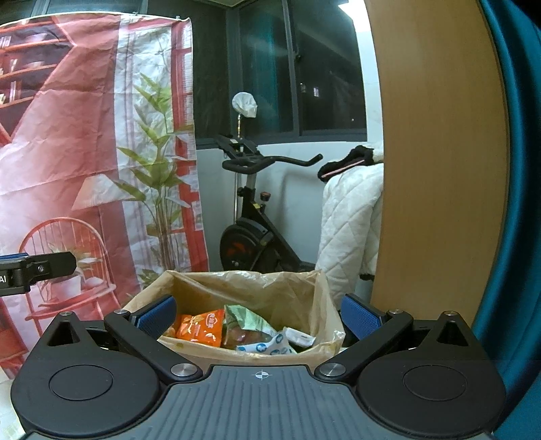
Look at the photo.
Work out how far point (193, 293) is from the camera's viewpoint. Estimated at 18.4 inches.
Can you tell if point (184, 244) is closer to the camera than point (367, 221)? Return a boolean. false
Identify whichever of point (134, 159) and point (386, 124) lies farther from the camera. Point (134, 159) is deeper.
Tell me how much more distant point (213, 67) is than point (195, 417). Close to 58.3 inches.
